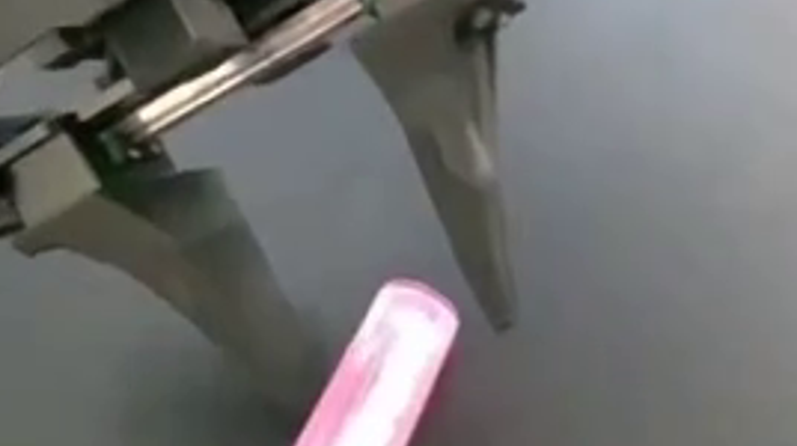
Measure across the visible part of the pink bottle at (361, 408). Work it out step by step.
True size ≈ 2.3 cm
Edges: (327, 387), (408, 437)
Size in the image = √((408 − 327)² + (437 − 387)²) = 95 px
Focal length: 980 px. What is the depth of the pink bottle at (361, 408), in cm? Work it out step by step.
Distance from the camera = focal length × true size / size in the image = 980 × 2.3 / 95 = 23.7 cm
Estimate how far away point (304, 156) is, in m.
0.320
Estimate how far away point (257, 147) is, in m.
0.330
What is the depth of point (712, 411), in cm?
21.9
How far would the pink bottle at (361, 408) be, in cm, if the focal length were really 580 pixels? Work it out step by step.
Distance from the camera = focal length × true size / size in the image = 580 × 2.3 / 95 = 14.0 cm
